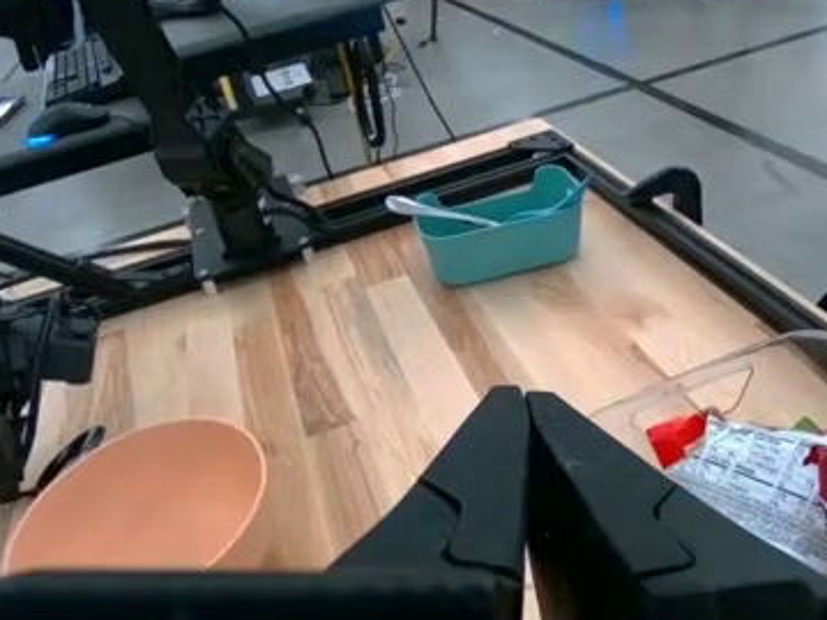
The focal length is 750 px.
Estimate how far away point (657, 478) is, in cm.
7.5
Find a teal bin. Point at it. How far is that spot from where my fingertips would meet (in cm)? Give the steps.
Where the fingertips would meet: at (530, 421), depth ≈ 10.9 cm
Teal bin: at (480, 254), depth ≈ 67.9 cm
Ahead = object depth - fingertip depth = 67.9 - 10.9 = 57.0 cm
Right of the fingertips ≈ 1.0 cm
Down from the fingertips ≈ -5.4 cm
Straight-line distance = sqrt(ahead^2 + right^2 + down^2) = sqrt(57.0^2 + 1.0^2 + (-5.4)^2) = 57.3 cm
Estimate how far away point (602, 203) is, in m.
0.79
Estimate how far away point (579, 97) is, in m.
3.46
